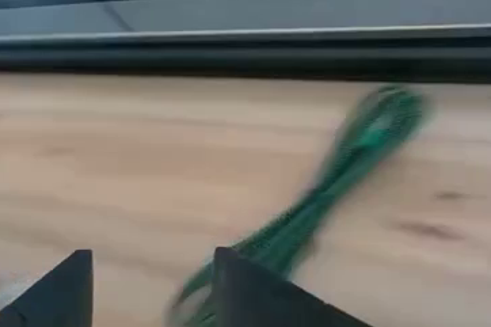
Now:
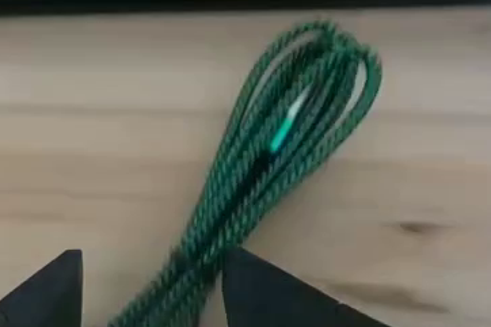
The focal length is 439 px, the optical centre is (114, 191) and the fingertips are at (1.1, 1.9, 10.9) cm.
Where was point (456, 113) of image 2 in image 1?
[482, 138]
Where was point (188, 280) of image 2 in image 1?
[308, 211]
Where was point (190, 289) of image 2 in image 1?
[308, 216]
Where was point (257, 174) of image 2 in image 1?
[351, 157]
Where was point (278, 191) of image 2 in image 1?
[364, 170]
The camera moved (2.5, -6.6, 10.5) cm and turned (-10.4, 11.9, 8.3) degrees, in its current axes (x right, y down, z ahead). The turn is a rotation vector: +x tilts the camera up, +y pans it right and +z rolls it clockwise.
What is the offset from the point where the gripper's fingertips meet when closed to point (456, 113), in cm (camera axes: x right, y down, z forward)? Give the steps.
In image 1: (482, 138)
Lens distortion: small
Without the rotation = (482, 138) rotated by (10.4, -11.9, -8.3) degrees = (345, 25)
Parallax in x = 345 - 456 = -111 px
Pixels from centre = 345 - 114 = 231 px
Depth = (focal length · move right - pixels from centre · move ahead) / parallax = (439 · 2.5 - 231 · 10.5) / (-111) = (1097.5 - 2425.5) / (-111) = -1328 / (-111) = 12.0 cm
Right of the camera ≈ 9.5 cm
Down from the camera ≈ -2.2 cm
Offset = (right, down, depth) - fingertips = (9.5, -2.2, 12.0) - (1.1, 1.9, 10.9) = (8.4, -4.1, 1.1) cm
Would the fingertips close on that exact spot? no
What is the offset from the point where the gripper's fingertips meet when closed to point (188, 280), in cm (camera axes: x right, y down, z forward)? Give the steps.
In image 1: (308, 211)
Lens distortion: small
Without the rotation = (308, 211) rotated by (10.4, -11.9, -8.3) degrees = (204, 112)
Parallax in y = 112 - 280 = -168 px
Pixels from centre = 112 - 191 = -79 px
Depth = (focal length · move down - pixels from centre · move ahead) / parallax = (439 · (-6.6) - (-79) · 10.5) / (-168) = (-2897.4 - (-829.5)) / (-168) = -2067.9 / (-168) = 12.3 cm
Right of the camera = (x - centre x) · depth / focal length = (188 - 114) · 12.3 / 439 = 2.1 cm
Down from the camera = (y - centre y) · depth / focal length = (280 - 191) · 12.3 / 439 = 2.5 cm
Offset = (right, down, depth) - fingertips = (2.1, 2.5, 12.3) - (1.1, 1.9, 10.9) = (1.0, 0.6, 1.4) cm
Would the fingertips close on that exact spot? maybe
